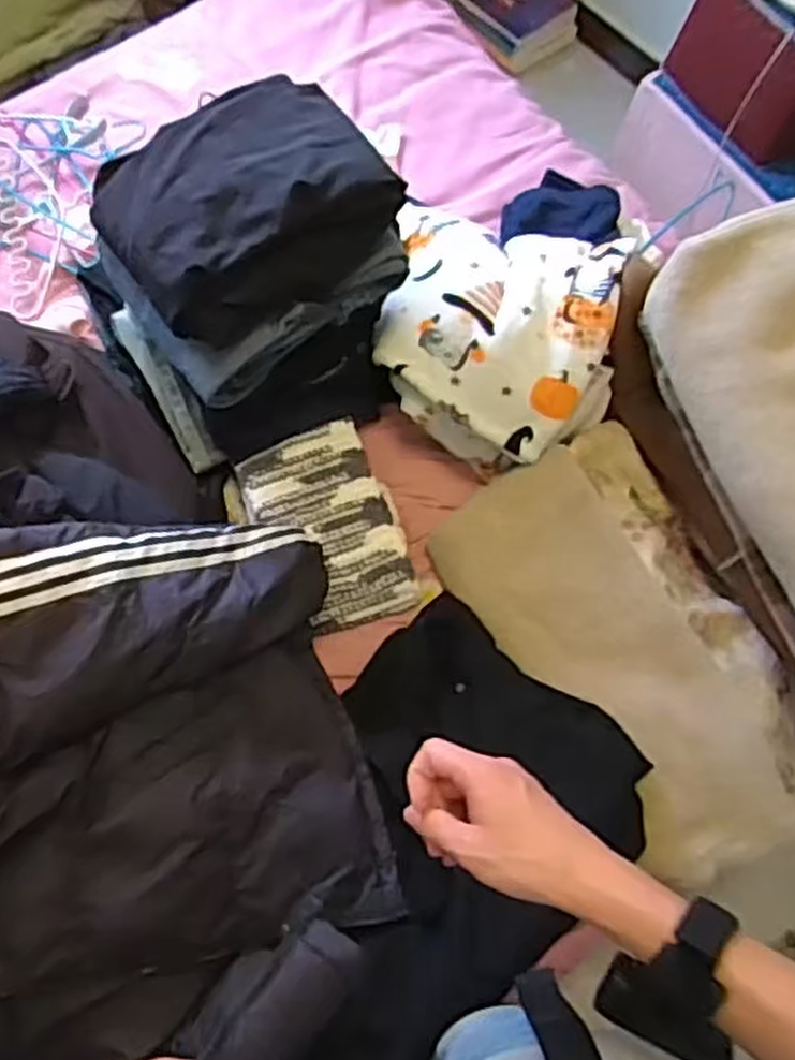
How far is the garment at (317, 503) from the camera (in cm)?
109.1
